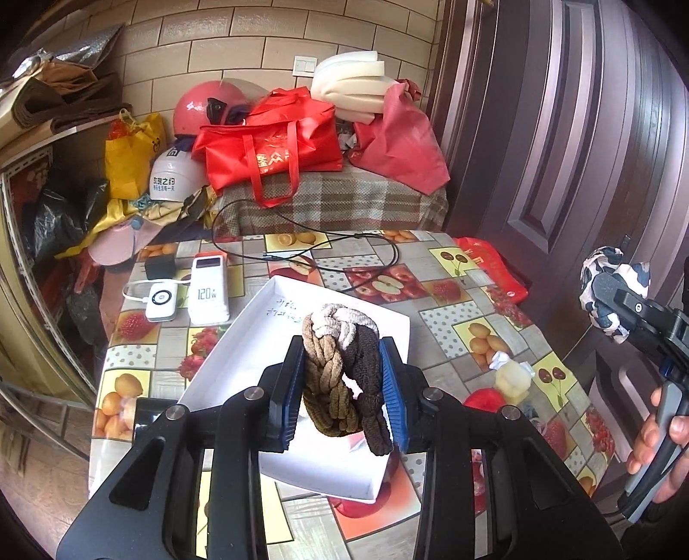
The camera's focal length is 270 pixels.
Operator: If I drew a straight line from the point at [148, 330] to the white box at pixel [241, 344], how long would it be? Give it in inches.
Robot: About 7 inches
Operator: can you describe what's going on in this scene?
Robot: a black gripper is holding a bundle of braided, rope-like pieces over a shallow white tray on a table with a fruit-print cover. a hand on the right holds a second gripper gripping a black and white item. bags and helmets are piled up against a tiled wall at the back.
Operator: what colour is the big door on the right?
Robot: it's a dark purplish brown.
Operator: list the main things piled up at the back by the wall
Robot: red bags, a yellow bag, helmets, pale folded padding
